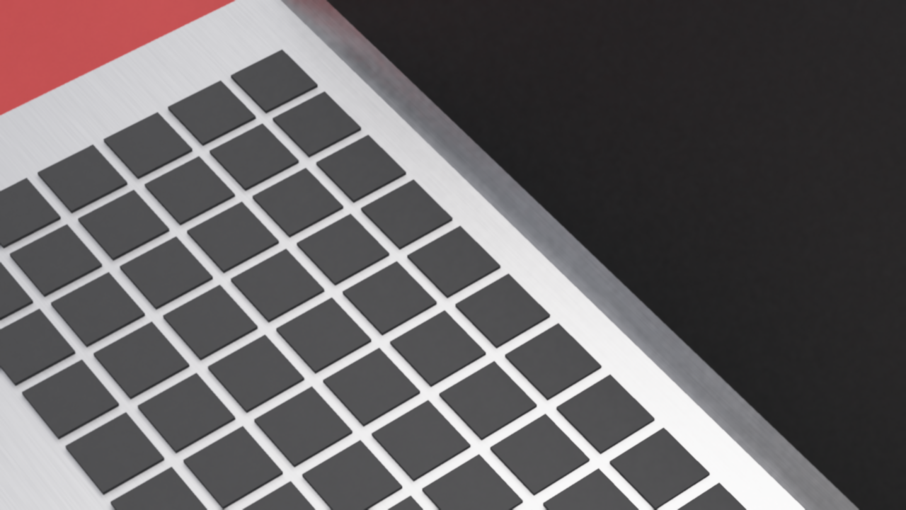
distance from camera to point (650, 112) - 56.3cm
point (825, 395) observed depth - 53.4cm
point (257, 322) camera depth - 57.3cm
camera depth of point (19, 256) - 58.4cm
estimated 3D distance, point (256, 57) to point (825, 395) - 18.3cm
